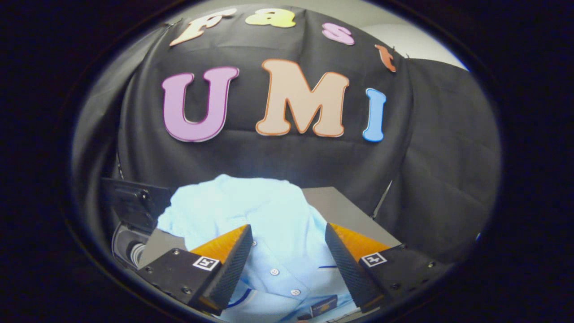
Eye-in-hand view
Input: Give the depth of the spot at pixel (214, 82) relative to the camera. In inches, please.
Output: 14
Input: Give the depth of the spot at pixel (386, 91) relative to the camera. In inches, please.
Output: 21
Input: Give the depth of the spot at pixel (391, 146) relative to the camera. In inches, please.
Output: 25
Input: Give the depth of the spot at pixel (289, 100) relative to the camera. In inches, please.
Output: 17
